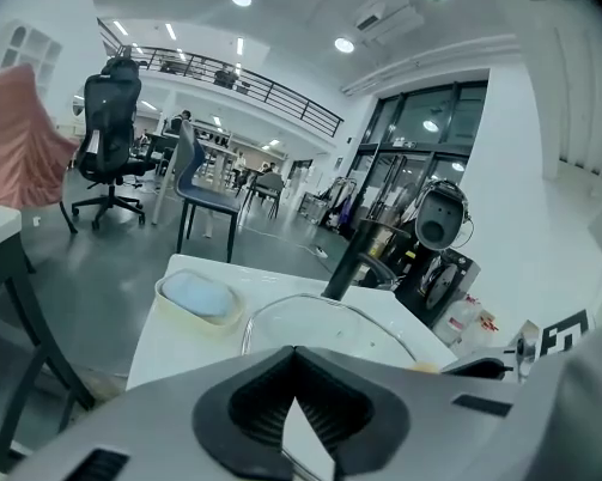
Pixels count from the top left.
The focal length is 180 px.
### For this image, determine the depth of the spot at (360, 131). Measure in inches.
170.0 in.

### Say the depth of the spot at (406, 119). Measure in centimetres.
341.5 cm.

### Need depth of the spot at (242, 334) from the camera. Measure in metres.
0.182 m.

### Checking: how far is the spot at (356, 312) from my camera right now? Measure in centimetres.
33.5 cm.

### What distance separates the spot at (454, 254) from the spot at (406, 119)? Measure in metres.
3.537 m.

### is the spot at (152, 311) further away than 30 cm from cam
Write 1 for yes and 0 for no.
0

